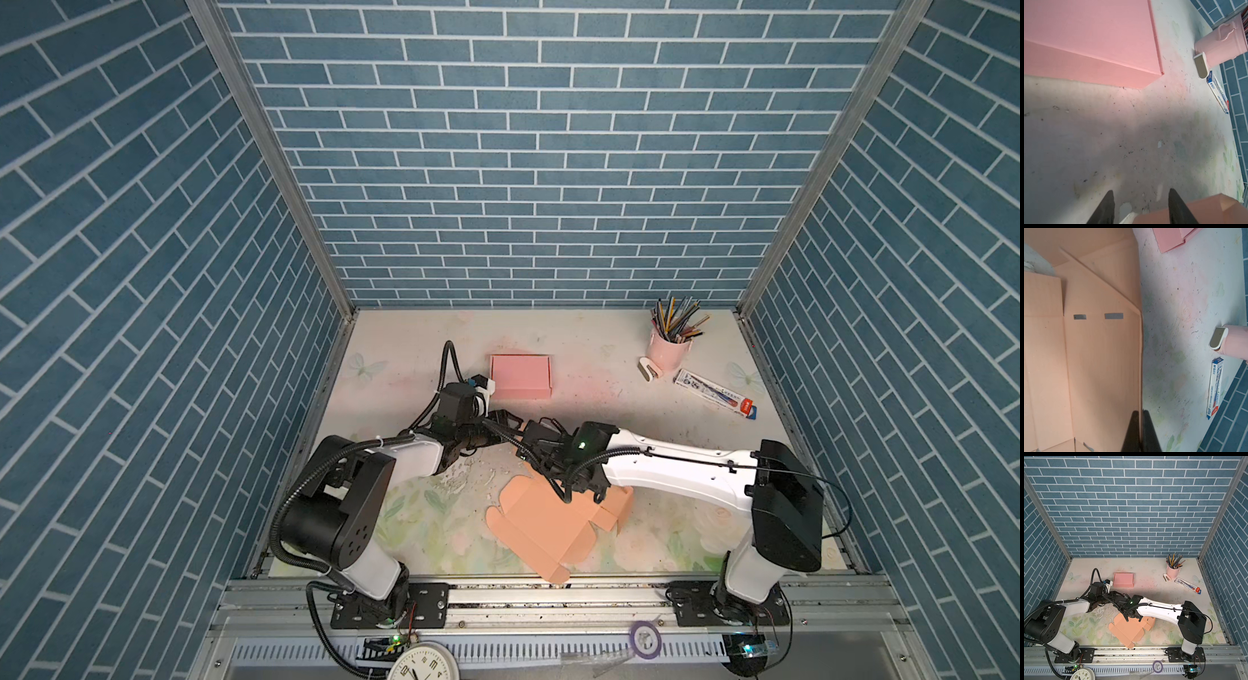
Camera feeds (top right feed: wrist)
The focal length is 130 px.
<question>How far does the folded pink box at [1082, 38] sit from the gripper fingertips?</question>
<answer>About 12.0 centimetres.</answer>
